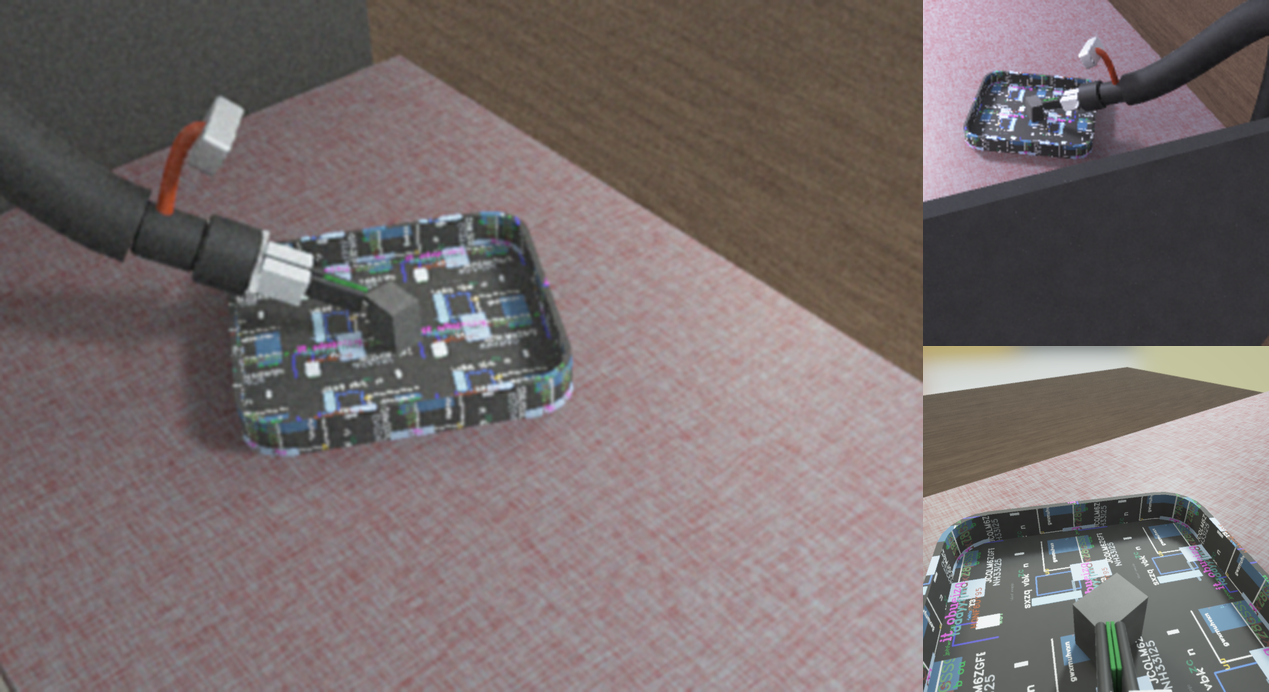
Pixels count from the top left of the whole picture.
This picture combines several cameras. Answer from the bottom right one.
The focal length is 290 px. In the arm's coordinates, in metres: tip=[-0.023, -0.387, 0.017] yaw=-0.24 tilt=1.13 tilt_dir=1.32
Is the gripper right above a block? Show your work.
Block: pixel (1109, 608)
Going straight down, the gripper lands at: (1107, 674)
Error right in the image ~ 0.001 m
Error up in the image ~ 0.019 m
Image right, in the arm's axes = (cos(yaw), sin(yaw)) = (cos(-0.24), sin(-0.24)) = (0.971, -0.238)
Image up, in the arm's axes = (-sin(yaw), cos(yaw)) = (0.238, 0.971)
Move = error right * image right + error up * image up = 0.001 * (0.971, -0.238) + 0.019 * (0.238, 0.971) = (0.005, 0.018) m
Target = tip + move = (-0.023, -0.387) + (0.005, 0.018) = (-0.018, -0.369) m
Length of the move = sqrt(0.005**2 + 0.018**2) = 0.019 m
Lined up (within 0.02 m)? 0.019 < 0.02, so yes
